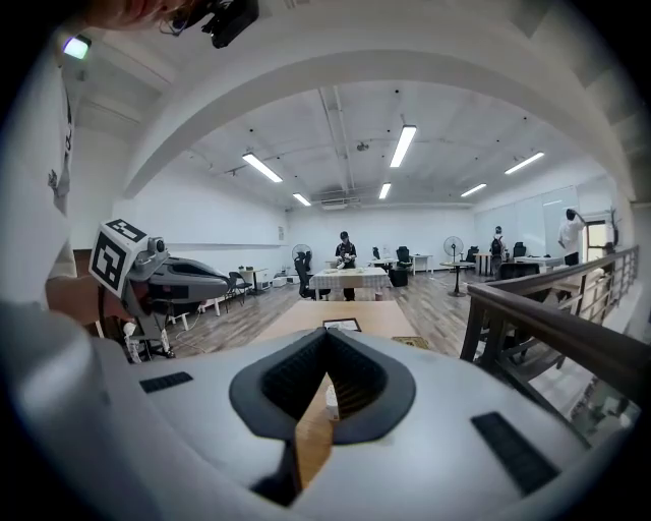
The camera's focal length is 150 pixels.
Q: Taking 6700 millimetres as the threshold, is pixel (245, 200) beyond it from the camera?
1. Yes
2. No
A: 2
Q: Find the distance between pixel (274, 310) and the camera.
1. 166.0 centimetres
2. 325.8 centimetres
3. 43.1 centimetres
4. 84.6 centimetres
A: 2
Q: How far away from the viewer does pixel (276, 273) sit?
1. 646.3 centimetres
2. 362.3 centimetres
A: 1
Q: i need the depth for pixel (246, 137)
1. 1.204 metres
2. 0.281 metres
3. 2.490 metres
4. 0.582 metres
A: 3
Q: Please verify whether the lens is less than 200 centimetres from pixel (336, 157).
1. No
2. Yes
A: 1
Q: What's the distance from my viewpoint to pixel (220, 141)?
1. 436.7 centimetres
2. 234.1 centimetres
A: 2
